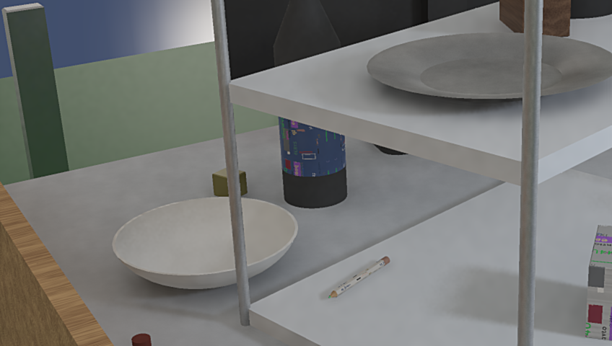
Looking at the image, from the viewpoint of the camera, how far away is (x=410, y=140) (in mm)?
703

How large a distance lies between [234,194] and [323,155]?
285 millimetres

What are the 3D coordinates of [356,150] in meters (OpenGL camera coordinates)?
(0.067, 0.030, -1.344)

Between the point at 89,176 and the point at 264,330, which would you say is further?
the point at 89,176

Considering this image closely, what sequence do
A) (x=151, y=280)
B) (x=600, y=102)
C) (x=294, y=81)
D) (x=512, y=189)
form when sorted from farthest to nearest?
(x=512, y=189) > (x=151, y=280) > (x=294, y=81) > (x=600, y=102)

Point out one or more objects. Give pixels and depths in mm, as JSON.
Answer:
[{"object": "plate", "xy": [488, 66], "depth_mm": 829}, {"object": "bowl", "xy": [203, 241], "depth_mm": 1088}]

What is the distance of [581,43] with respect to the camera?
2.751 ft

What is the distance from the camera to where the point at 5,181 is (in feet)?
12.265

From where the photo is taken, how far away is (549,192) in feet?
3.714

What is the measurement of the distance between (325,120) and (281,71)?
0.397ft

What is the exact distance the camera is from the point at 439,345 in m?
0.842

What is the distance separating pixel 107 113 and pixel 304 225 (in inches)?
136.25

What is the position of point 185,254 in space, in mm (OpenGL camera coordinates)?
(-127, -87, -1063)

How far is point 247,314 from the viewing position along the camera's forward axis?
920 millimetres

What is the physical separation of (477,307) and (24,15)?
5.946ft

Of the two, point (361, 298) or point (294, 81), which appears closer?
point (294, 81)

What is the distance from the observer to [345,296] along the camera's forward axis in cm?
93.1

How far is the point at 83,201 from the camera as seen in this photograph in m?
1.230
